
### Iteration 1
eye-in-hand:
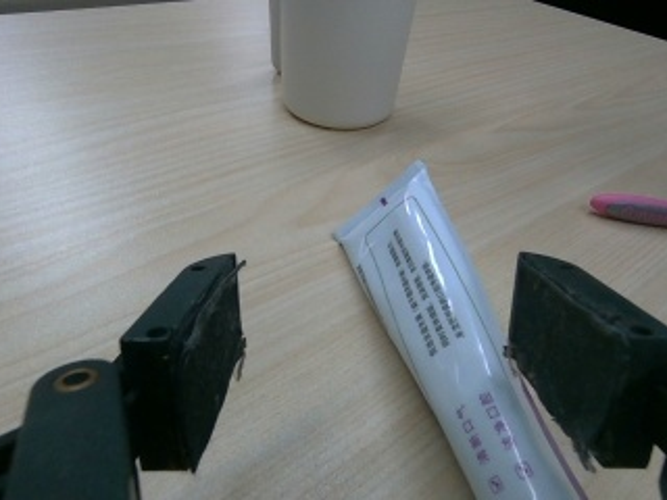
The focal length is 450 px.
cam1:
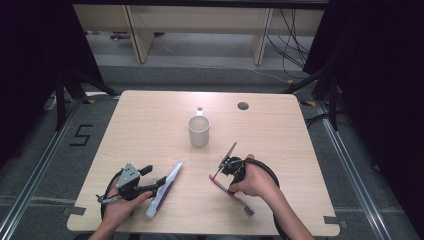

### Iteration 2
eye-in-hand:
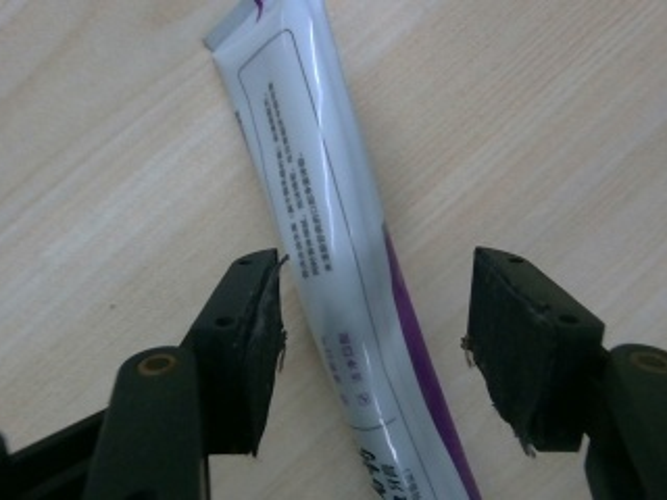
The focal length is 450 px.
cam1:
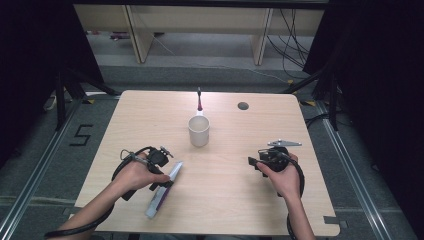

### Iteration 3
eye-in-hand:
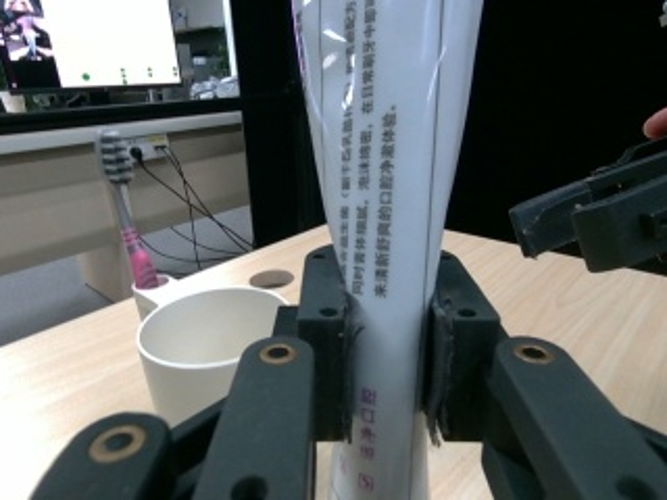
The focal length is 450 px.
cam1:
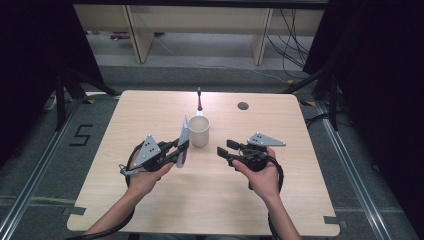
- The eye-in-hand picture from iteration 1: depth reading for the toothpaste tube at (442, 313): 12.2 centimeters
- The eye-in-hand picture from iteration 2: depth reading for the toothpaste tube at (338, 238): 11.4 centimeters
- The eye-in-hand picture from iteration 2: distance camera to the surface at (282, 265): 14.2 centimeters
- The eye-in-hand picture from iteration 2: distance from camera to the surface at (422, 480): 12.0 centimeters
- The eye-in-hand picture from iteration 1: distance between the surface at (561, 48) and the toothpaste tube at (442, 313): 42.4 centimeters
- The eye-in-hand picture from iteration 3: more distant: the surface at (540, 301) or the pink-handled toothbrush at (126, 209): the surface at (540, 301)
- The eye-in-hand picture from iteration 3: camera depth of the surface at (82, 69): 138.1 centimeters
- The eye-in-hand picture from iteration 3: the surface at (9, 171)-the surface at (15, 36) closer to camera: the surface at (9, 171)
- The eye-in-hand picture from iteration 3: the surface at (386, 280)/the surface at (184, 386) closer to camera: the surface at (386, 280)
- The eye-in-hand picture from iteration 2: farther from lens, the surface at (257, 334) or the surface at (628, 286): the surface at (628, 286)
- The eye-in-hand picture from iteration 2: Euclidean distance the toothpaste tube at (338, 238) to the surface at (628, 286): 10.7 centimeters
